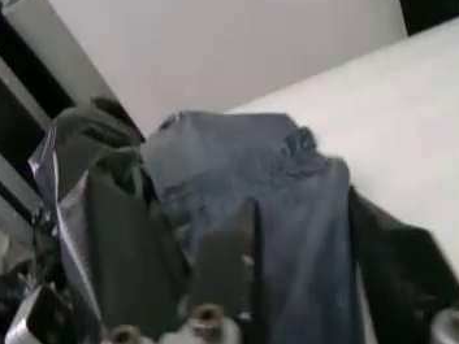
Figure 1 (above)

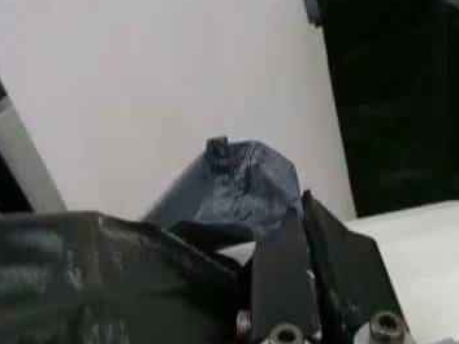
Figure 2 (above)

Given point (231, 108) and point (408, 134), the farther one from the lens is point (231, 108).
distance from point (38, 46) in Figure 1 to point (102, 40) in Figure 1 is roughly 0.428 meters
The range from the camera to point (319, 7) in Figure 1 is 0.560 meters.
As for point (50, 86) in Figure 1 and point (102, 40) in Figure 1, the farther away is point (50, 86) in Figure 1.
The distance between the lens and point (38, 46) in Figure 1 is 1.119 meters.
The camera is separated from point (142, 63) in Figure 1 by 0.774 meters.
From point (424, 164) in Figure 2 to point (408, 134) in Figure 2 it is 0.028 meters.
